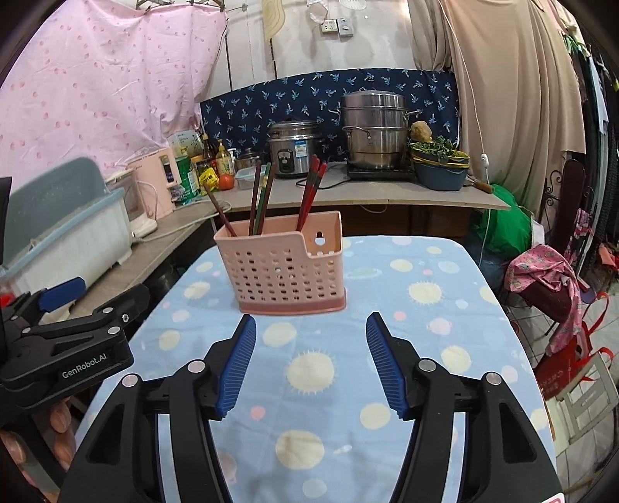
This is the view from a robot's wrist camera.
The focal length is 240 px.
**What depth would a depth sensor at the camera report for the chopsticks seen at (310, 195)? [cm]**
about 32.9 cm

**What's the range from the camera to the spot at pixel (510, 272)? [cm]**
about 72.6 cm

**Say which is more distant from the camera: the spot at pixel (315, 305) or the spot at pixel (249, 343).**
the spot at pixel (315, 305)

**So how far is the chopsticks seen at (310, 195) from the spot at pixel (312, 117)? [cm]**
about 100.8 cm

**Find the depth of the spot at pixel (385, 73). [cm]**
about 89.9 cm

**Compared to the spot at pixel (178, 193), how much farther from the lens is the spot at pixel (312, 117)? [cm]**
about 24.6 cm

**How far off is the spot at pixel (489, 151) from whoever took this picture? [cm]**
about 88.1 cm

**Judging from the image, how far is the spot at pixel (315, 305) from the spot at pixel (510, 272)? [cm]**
about 88.1 cm

